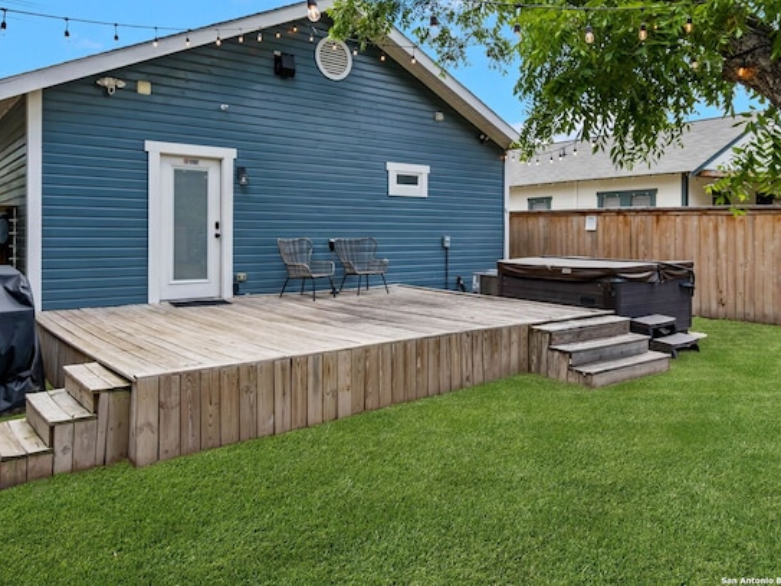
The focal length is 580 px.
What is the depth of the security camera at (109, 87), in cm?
609.8
